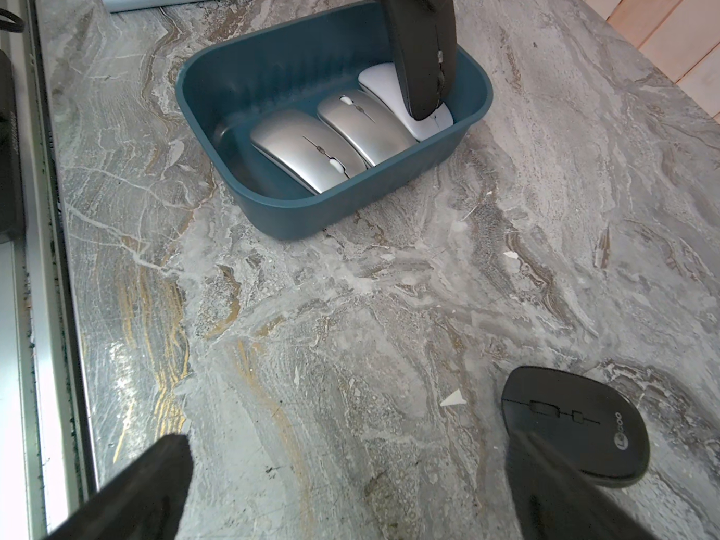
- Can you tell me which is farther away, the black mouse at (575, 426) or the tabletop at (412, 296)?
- The tabletop
